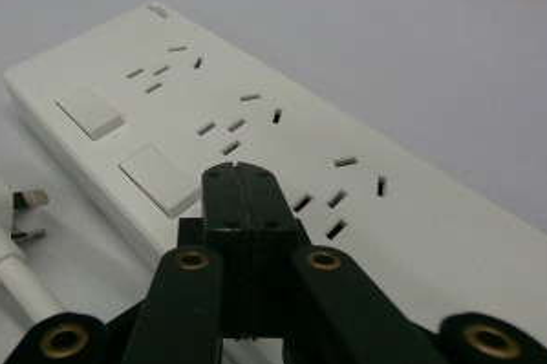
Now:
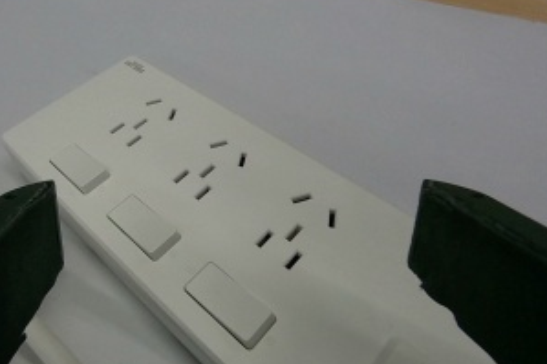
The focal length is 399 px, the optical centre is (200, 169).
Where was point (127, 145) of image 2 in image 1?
[145, 91]
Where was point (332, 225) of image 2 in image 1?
[381, 194]
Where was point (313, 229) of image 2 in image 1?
[359, 197]
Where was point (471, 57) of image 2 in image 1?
[529, 34]
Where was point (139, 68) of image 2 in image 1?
[163, 13]
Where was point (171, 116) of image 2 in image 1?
[196, 64]
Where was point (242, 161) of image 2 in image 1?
[276, 118]
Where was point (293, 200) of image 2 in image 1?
[336, 163]
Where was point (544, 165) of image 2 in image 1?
out of view
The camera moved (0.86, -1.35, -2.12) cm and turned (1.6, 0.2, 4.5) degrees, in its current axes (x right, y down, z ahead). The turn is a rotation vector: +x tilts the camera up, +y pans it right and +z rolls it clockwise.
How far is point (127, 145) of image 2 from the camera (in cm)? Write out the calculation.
In image 1: (145, 91)
Lens distortion: small
Without the rotation = (145, 91) rotated by (-1.6, -0.2, -4.5) degrees = (138, 107)
Parallax in y = 107 - 145 = -38 px
Pixels from centre = 107 - 169 = -62 px
Depth = (focal length * move down - pixels from centre * move ahead) / parallax = (399 * (-1.35) - (-62) * (-2.12)) / (-38) = (-538.65 - 131.44) / (-38) = -670.09 / (-38) = 17.6 cm
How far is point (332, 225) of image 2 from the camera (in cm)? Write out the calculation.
In image 1: (381, 194)
Lens distortion: small
Without the rotation = (381, 194) rotated by (-1.6, -0.2, -4.5) degrees = (381, 191)
Parallax in x = 381 - 332 = 49 px
Pixels from centre = 381 - 200 = 181 px
Depth = (focal length * move right - pixels from centre * move ahead) / parallax = (399 * 0.86 - 181 * (-2.12)) / 49 = (343.14 - (-383.72)) / 49 = 726.86 / 49 = 14.8 cm
